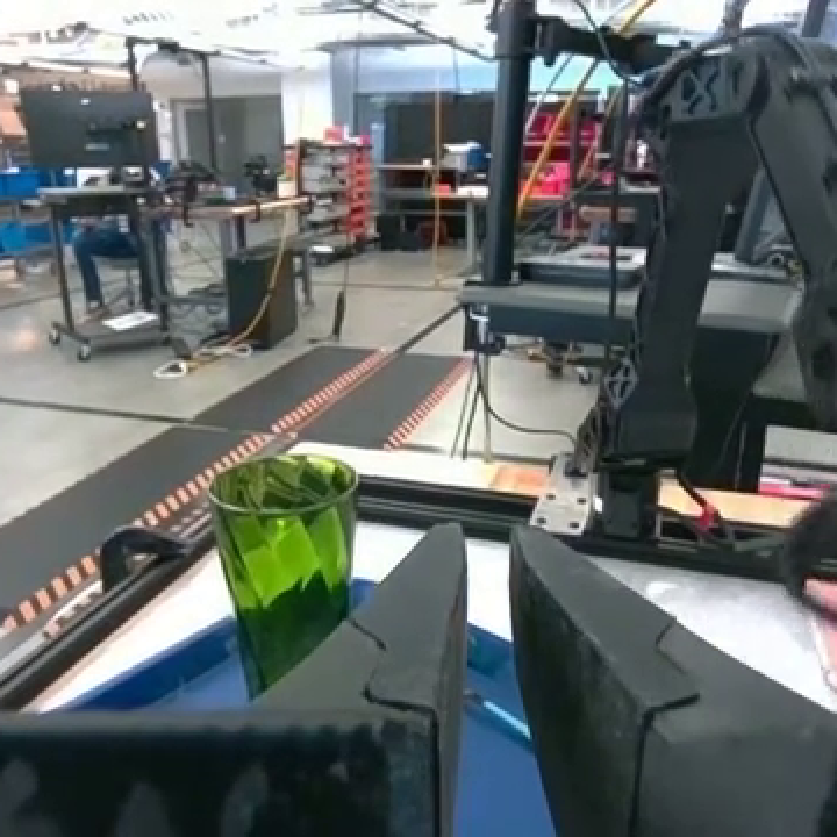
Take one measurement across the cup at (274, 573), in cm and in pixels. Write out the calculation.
True span ≈ 7.8 cm
Endpoints: (226, 583), (350, 560)
Span in the image = sqrt((350 - 226)^2 + (583 - 560)^2) = 126 px
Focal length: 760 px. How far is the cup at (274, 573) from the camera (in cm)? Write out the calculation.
Depth = focal length * true span / span in the image = 760 * 7.8 / 126 = 47.0 cm
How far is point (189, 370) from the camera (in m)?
4.26
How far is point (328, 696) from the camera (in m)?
0.06
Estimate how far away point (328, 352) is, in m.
4.59
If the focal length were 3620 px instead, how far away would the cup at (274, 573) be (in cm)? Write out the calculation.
Depth = focal length * true span / span in the image = 3620 * 7.8 / 126 = 224.1 cm
